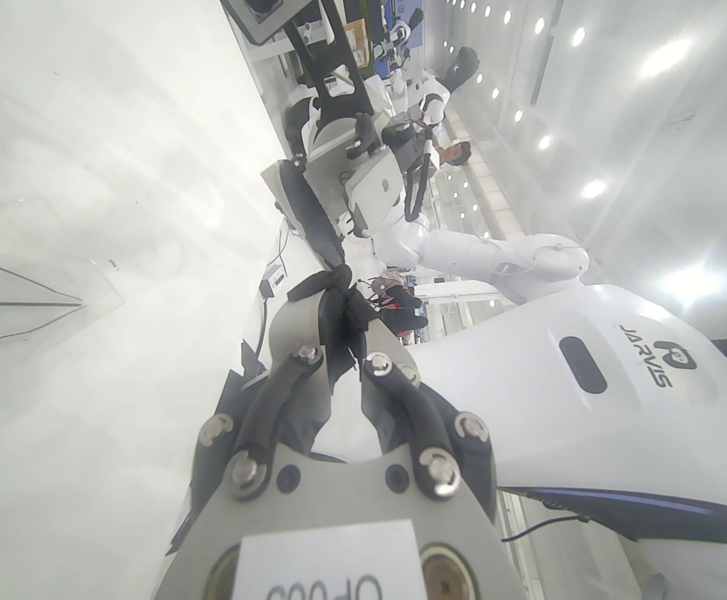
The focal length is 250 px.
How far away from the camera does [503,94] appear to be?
17.074 ft

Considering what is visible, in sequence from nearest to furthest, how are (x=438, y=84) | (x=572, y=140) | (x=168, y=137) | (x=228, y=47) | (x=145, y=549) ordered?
(x=145, y=549), (x=168, y=137), (x=228, y=47), (x=438, y=84), (x=572, y=140)

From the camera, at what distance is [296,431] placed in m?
0.08

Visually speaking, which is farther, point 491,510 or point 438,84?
point 438,84

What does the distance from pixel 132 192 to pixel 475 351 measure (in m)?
0.48

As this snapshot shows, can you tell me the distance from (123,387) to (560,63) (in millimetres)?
6595

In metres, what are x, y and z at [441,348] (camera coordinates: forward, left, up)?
(0.414, -0.150, -0.082)

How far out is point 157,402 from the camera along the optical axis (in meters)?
0.29

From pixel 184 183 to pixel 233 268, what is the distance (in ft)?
0.45

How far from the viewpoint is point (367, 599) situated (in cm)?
4.2

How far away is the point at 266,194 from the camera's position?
555mm

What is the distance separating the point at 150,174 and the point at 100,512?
1.146 feet

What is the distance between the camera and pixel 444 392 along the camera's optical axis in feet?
1.18

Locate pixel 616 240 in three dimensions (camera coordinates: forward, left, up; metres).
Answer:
(3.897, -4.107, 0.884)

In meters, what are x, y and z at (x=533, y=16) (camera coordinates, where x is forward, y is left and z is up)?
(4.284, -3.104, 4.770)

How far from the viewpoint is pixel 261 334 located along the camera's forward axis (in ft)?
5.25

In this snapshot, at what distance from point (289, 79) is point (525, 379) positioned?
2.93 metres

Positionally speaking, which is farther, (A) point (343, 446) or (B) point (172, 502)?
(A) point (343, 446)

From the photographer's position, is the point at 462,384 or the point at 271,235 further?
the point at 271,235

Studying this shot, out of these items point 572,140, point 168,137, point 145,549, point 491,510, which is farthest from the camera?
point 572,140

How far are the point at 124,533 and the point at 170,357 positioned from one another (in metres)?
0.17

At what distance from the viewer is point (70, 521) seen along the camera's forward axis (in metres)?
0.21

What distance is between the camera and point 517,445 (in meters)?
0.30
